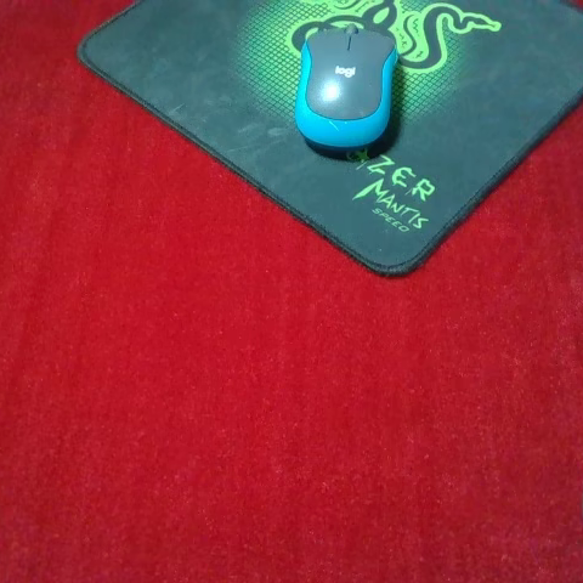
<question>Determine the physical width of the mouse. Use a full sentence.</question>
<answer>From the image, the width of the mouse is estimated at 53 mm.</answer>
<question>Please give distance of the green snake logo near (x=418, y=30) from the mouse near (x=347, y=63). Reply in plain English.</question>
<answer>Straight-line distance, the green snake logo near (x=418, y=30) to the mouse near (x=347, y=63): 92 mm.</answer>
<question>What is the depth value of the mouse? Use a full sentence.</question>
<answer>The mouse sits 423 mm from the camera.</answer>
